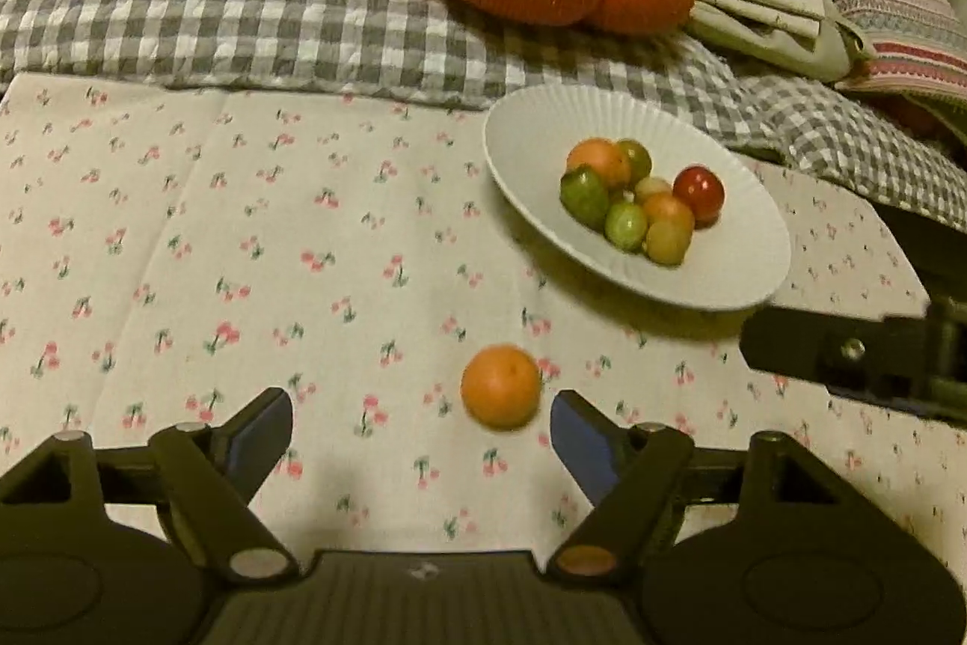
What width must the gripper clear to close on the orange fruit at (502, 381)? Round it.
0.03 m
What's the straight distance from the round olive-green tomato at (585, 195) over to the white fluted paper plate at (734, 266)? Round it.
0.11 m
Of the orange fruit at (502, 381) and the white fluted paper plate, which one is farther from the camera?
the white fluted paper plate
Camera distance of the round olive-green tomato at (585, 195)? Round it.
0.31 m
